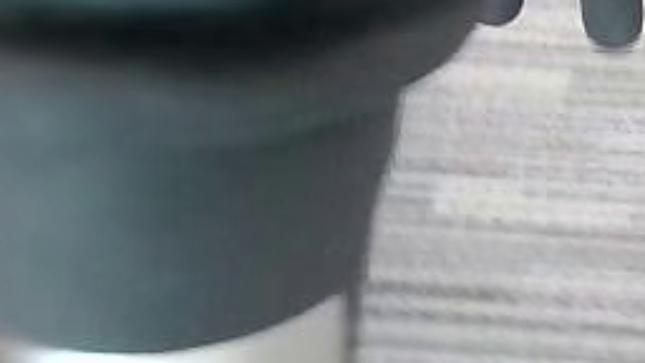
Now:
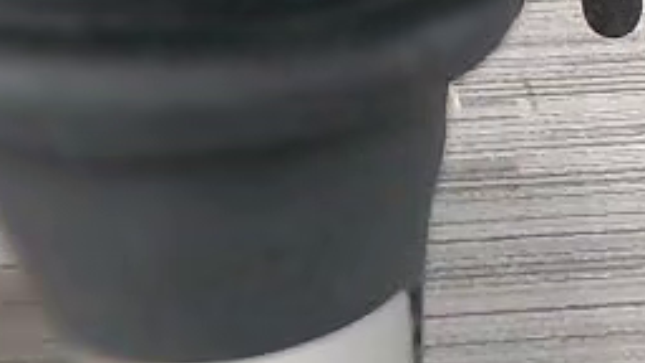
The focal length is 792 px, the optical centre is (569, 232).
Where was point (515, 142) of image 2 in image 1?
hidden
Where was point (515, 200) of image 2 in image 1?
hidden
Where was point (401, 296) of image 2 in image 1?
on the gripper
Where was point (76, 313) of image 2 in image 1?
on the gripper
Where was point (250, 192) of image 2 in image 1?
on the gripper
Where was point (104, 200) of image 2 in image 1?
on the gripper
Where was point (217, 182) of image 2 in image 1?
on the gripper
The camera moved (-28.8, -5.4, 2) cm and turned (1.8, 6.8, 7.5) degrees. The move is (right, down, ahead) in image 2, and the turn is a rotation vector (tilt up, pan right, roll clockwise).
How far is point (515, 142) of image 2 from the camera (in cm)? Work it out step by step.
In image 1: hidden, so can't triangulate
Depth by eye: about 59.7 cm
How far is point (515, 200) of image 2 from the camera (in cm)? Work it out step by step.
In image 1: hidden, so can't triangulate
Depth by eye: about 58.0 cm
